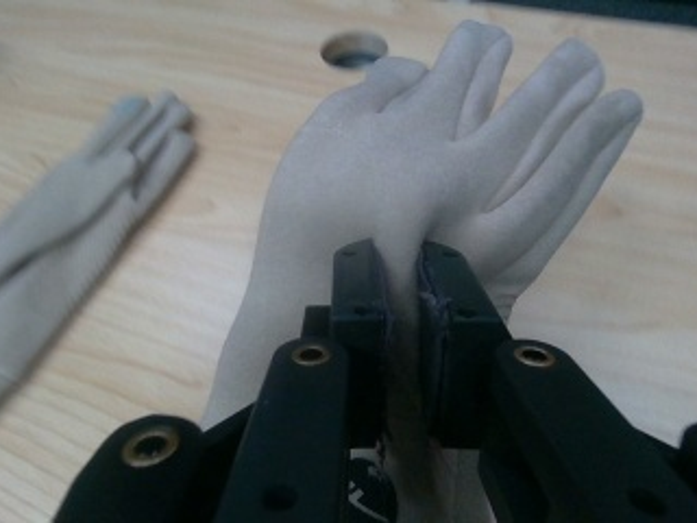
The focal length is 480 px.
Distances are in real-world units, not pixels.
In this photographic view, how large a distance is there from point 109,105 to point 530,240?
31.5 centimetres

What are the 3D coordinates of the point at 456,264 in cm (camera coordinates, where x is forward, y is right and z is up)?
(9.4, 2.1, -0.1)

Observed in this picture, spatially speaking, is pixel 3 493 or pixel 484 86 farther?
pixel 3 493

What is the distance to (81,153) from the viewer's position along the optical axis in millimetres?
283

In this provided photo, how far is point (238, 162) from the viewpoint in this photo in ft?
0.95

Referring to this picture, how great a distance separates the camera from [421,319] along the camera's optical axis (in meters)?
0.09

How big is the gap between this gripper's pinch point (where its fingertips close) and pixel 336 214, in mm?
26

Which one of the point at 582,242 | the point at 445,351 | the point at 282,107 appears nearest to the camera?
the point at 445,351

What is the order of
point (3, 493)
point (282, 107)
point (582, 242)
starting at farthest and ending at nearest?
point (282, 107) → point (582, 242) → point (3, 493)

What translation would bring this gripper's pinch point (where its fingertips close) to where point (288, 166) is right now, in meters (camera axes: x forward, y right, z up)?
(0.030, -0.027, 0.035)

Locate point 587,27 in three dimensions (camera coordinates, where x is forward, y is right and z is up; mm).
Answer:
(344, 175, 172)

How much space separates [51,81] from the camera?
0.35m

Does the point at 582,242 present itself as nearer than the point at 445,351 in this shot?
No

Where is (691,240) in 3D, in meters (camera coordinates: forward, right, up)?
(0.236, 0.172, 0.010)

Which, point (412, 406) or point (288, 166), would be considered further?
point (288, 166)

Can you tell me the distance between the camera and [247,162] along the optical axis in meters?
0.29

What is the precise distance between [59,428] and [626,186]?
30.5cm

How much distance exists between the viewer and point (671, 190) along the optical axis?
0.834 feet

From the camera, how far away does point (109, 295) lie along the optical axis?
242 mm

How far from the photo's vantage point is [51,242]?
0.821 feet

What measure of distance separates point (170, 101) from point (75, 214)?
0.319 ft

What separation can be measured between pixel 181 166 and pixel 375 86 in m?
0.17

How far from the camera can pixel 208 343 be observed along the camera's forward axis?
0.22 m

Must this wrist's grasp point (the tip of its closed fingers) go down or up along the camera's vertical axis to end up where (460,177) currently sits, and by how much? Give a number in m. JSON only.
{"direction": "up", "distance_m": 0.028}

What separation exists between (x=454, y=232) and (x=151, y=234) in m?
0.20

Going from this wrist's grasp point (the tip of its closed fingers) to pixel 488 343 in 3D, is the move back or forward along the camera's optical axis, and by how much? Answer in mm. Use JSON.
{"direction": "back", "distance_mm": 38}
